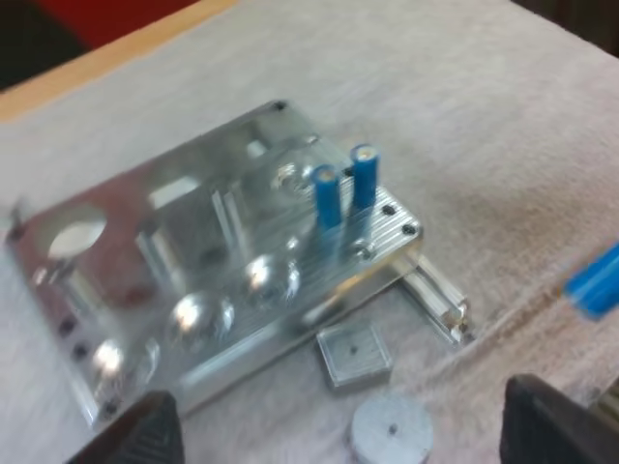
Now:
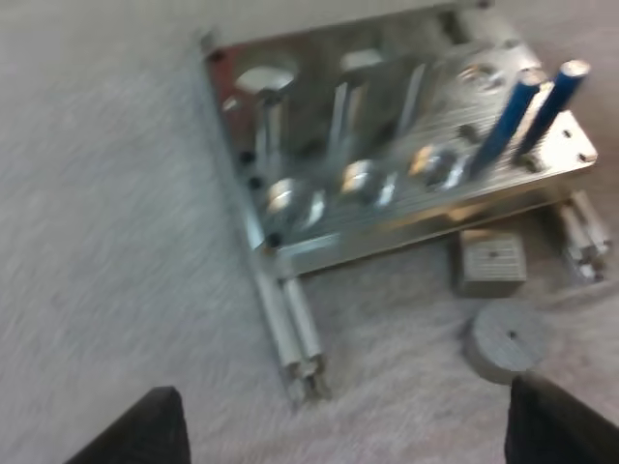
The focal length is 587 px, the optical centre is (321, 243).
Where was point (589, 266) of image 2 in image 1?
[456, 328]
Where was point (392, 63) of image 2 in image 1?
[202, 188]
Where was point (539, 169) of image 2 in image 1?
[371, 253]
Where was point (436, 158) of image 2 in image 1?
[269, 269]
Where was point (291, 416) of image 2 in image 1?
out of view
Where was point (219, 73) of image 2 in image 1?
[21, 250]
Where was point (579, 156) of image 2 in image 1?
[405, 229]
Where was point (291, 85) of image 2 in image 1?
[103, 237]
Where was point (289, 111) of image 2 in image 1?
[100, 267]
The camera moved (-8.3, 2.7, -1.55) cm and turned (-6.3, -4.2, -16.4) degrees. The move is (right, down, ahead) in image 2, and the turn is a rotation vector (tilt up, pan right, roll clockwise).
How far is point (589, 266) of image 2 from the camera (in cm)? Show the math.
Same point in image 1: (456, 328)
Lens distortion: small
Corrected for the turn = (456, 328) rotated by (6.3, 4.2, 16.4) degrees = (479, 305)
Disparity in x = 479 - 589 = -110 px
Pixels from centre = 479 - 321 = 158 px
Depth = (focal length * move right - pixels from centre * move ahead) / disparity = (587 * (-8.3) - 158 * (-1.55)) / (-110) = (-4872.1 - (-244.9)) / (-110) = -4627.2 / (-110) = 42.1 cm
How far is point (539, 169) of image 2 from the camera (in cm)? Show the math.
Same point in image 1: (371, 253)
Lens distortion: small
Corrected for the turn = (371, 253) rotated by (6.3, 4.2, 16.4) degrees = (419, 209)
Disparity in x = 419 - 539 = -120 px
Pixels from centre = 419 - 321 = 98 px
Depth = (focal length * move right - pixels from centre * move ahead) / disparity = (587 * (-8.3) - 98 * (-1.55)) / (-120) = (-4872.1 - (-151.9)) / (-120) = -4720.2 / (-120) = 39.3 cm
